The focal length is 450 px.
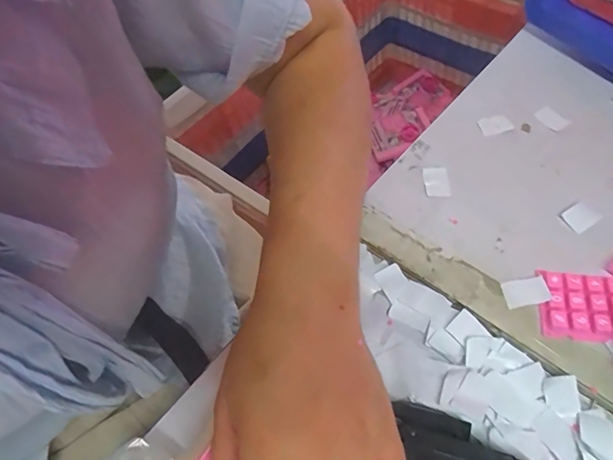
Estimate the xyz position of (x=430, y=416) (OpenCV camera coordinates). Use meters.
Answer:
(0.076, 0.114, 0.266)

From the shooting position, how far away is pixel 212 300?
393mm

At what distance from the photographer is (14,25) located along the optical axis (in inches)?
7.53

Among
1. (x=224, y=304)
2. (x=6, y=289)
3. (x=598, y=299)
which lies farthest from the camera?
(x=224, y=304)

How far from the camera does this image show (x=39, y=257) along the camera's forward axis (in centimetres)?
20.7

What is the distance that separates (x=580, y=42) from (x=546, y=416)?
34.8cm

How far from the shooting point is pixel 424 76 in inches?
50.96

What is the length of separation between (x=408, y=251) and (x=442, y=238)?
0.098 ft

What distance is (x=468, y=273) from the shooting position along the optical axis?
0.316m

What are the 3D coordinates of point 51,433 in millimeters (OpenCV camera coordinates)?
(-167, 135, 312)

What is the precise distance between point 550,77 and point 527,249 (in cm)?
21.4

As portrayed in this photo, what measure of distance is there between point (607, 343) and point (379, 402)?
0.170 m

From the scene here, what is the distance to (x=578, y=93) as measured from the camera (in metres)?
0.410

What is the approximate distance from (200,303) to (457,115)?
0.282m

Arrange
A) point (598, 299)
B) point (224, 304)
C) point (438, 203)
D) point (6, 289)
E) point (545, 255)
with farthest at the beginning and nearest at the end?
point (224, 304)
point (438, 203)
point (545, 255)
point (598, 299)
point (6, 289)

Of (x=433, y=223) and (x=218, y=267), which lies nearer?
(x=433, y=223)

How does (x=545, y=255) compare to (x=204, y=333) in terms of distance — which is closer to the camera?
(x=545, y=255)

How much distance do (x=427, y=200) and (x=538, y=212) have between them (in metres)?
0.088

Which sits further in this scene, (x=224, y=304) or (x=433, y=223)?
(x=224, y=304)

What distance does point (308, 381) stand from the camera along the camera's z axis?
20.5 centimetres

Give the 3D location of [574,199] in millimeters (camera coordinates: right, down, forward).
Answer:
(215, -24, 338)

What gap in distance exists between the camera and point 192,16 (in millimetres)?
251

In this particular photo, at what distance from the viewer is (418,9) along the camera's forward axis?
3.892 feet
